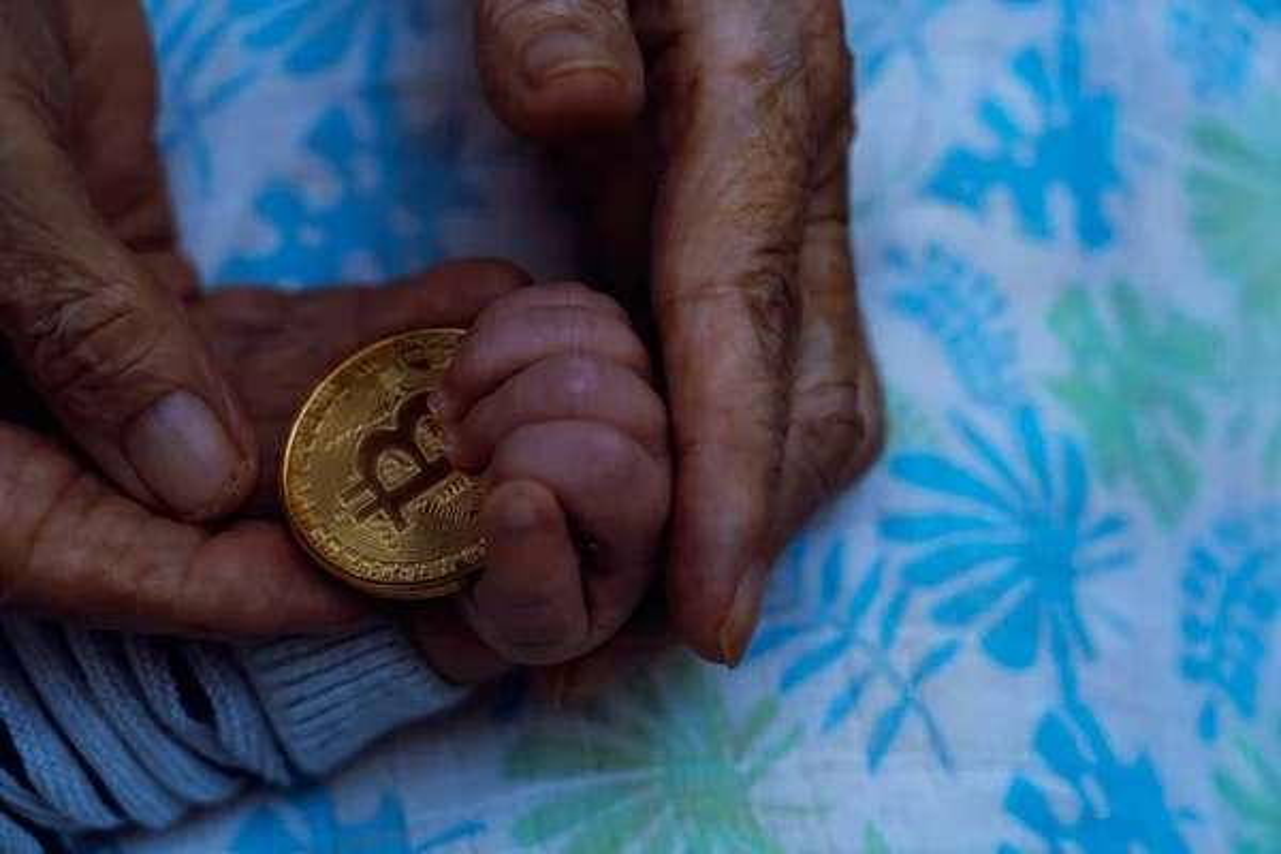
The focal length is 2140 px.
What's the gold bitcoin coin @ (383, 475)'s width? Use mm. Roughly is fine. Write numbers in words.
=> Thirty-eight millimetres.
How much distance separates the camera from the gold bitcoin coin @ (383, 475)? Use mm. Roughly is fine. Write numbers in words.
=> Three hundred twenty-six millimetres.
